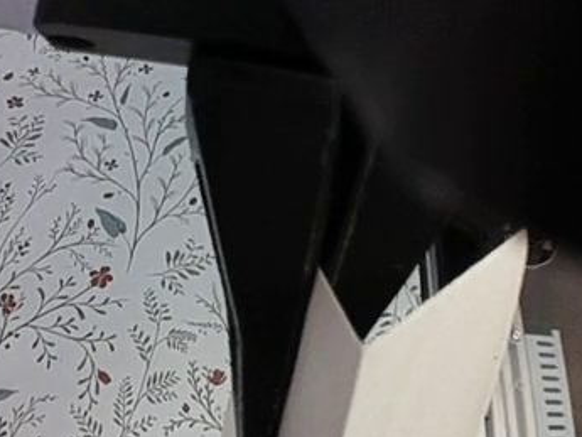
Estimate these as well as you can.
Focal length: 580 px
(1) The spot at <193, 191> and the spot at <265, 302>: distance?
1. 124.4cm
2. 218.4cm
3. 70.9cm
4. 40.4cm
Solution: 4.
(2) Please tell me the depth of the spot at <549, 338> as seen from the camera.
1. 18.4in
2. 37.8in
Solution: 1.
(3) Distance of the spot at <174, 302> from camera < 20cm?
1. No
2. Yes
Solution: 1.
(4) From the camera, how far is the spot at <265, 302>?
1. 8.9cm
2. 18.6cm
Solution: 1.
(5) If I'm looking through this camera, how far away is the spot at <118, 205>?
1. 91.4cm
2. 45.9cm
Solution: 2.
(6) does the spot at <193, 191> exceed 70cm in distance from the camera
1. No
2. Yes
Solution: 1.
